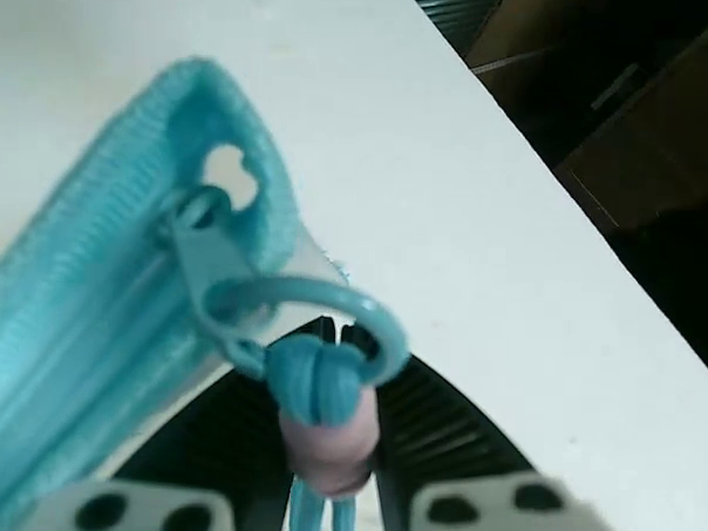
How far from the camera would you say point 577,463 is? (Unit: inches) about 12.8 inches
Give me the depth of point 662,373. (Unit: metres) about 0.381 metres
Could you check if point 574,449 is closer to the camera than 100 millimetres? no
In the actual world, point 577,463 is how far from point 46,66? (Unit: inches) about 16.0 inches
